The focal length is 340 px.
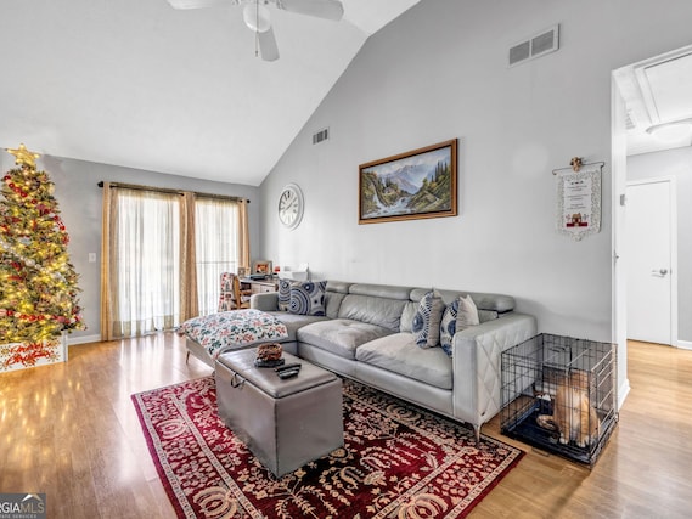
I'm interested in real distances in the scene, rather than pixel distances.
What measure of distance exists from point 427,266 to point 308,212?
7.60ft

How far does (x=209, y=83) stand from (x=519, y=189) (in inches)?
144

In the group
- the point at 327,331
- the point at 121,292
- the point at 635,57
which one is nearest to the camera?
the point at 635,57

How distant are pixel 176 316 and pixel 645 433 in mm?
5764

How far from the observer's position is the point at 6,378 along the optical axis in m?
3.54

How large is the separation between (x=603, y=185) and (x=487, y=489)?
219cm

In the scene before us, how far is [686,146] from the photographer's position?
3911 mm

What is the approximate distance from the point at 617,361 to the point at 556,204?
1.25 metres

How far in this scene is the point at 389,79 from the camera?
12.9 feet

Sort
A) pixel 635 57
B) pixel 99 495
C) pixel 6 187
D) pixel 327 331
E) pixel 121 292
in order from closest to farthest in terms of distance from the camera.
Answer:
pixel 99 495 → pixel 635 57 → pixel 327 331 → pixel 6 187 → pixel 121 292

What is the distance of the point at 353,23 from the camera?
3959 mm

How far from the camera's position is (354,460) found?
6.60 feet

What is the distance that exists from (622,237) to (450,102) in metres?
1.93

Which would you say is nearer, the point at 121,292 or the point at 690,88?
the point at 690,88

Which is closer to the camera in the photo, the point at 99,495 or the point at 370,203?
the point at 99,495

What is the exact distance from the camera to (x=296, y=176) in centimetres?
546

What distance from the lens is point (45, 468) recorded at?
2.03m

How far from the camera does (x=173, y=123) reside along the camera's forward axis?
179 inches

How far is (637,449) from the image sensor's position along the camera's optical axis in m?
2.04

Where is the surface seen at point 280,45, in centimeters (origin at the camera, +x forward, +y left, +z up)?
(396, 75, 246)

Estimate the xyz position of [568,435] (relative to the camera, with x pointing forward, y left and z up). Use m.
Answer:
(2.06, -1.37, -1.08)

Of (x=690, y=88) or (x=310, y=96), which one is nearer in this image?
(x=690, y=88)

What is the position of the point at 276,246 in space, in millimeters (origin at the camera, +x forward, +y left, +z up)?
(6030, 1200, 237)
